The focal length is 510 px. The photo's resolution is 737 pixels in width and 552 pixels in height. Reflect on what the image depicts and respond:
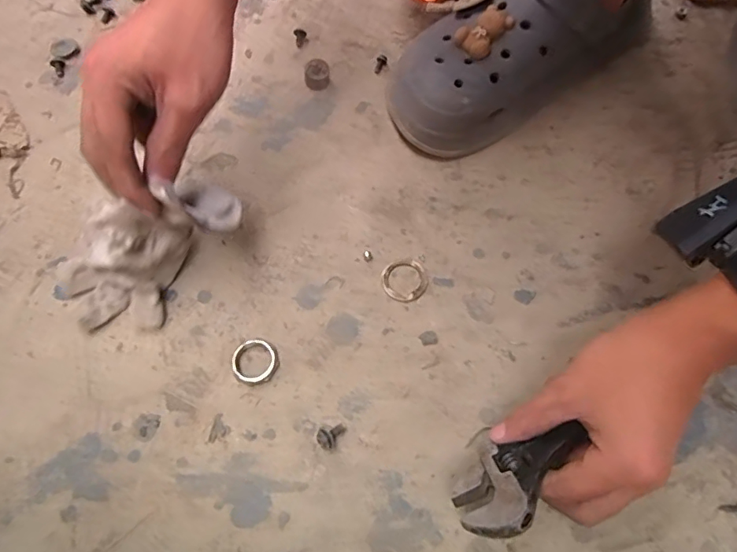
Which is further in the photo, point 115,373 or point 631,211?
point 631,211

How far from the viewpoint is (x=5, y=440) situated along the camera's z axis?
0.341m

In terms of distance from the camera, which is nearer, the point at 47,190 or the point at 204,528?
the point at 204,528

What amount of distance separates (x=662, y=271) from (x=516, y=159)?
14.2 cm

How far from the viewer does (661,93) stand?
0.449 m

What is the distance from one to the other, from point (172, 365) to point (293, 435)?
0.331ft

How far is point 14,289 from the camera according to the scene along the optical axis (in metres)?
0.385

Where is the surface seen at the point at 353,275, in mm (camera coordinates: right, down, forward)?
(-11, 0, 385)

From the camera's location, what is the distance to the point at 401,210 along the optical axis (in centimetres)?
40.7

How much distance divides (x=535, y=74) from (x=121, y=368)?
385 millimetres

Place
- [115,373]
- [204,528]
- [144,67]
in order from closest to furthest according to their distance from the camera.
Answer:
[144,67] → [204,528] → [115,373]

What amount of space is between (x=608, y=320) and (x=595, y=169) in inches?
5.21

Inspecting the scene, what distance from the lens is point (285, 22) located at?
19.66 inches

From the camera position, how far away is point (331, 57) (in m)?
0.478

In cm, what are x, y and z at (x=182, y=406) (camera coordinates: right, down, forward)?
(-12.8, 9.0, 34.8)

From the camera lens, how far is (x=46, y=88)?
1.544ft

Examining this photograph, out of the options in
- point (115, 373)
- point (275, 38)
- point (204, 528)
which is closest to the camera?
point (204, 528)

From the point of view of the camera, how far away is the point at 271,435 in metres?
0.341

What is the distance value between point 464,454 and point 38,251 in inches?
14.03

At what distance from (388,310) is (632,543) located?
21.2 cm

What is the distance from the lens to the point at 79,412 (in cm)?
34.7

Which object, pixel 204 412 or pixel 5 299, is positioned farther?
pixel 5 299

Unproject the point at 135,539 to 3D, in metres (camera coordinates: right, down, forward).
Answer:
(-0.145, 0.164, 0.315)
